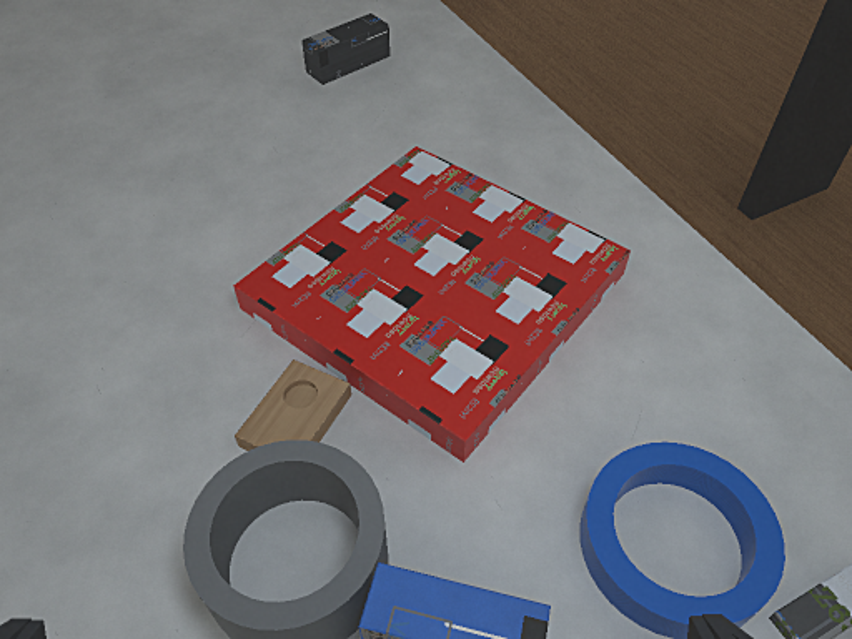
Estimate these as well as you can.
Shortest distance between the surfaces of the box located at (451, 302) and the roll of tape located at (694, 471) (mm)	72 mm
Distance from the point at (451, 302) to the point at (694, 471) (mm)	188 mm
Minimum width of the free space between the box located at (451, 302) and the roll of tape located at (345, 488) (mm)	57 mm
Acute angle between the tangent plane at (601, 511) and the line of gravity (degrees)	90 deg
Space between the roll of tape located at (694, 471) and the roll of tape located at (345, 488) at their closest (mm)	110 mm
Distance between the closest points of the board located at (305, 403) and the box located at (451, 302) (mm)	5 mm
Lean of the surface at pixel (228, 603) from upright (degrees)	90 deg
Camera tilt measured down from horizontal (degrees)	50 deg
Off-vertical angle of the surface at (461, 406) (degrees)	90 deg
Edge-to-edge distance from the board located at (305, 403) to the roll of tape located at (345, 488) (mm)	4 mm
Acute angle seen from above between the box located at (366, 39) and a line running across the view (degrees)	39 deg
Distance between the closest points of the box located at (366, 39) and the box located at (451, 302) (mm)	164 mm
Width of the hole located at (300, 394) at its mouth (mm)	22 mm
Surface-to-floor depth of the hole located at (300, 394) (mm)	5 mm
